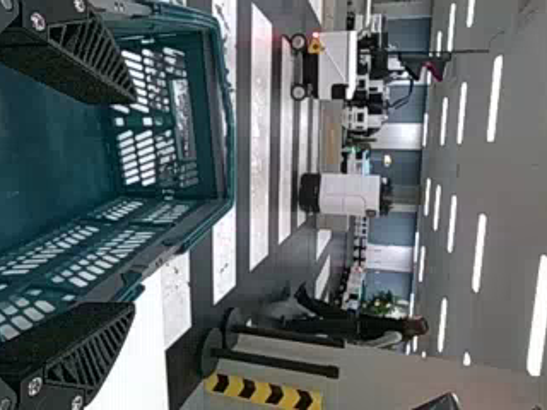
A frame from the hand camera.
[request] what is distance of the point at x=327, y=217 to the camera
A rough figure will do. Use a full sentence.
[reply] The estimated depth of the point at x=327, y=217 from the camera is 671 cm.
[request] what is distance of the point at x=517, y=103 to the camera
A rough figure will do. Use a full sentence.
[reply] The estimated depth of the point at x=517, y=103 from the camera is 468 cm.
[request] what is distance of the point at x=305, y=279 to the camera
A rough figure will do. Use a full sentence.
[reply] The estimated depth of the point at x=305, y=279 from the camera is 592 cm.
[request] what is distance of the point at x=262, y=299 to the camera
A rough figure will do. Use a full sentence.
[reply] The estimated depth of the point at x=262, y=299 from the camera is 371 cm.
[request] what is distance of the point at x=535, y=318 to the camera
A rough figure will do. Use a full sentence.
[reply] The estimated depth of the point at x=535, y=318 from the camera is 368 cm.
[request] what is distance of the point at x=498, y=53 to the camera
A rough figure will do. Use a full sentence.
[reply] The estimated depth of the point at x=498, y=53 from the camera is 554 cm.
